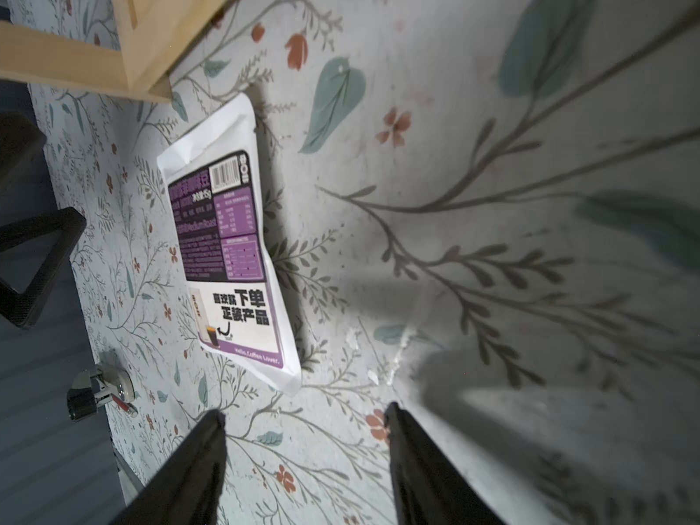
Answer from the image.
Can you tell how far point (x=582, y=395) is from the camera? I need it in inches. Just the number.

3.2

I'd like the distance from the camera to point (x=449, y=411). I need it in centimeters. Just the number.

10.2

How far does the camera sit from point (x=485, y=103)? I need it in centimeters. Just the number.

8.0

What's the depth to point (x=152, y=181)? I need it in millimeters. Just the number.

196

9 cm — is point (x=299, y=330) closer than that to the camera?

no

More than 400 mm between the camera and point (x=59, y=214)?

no

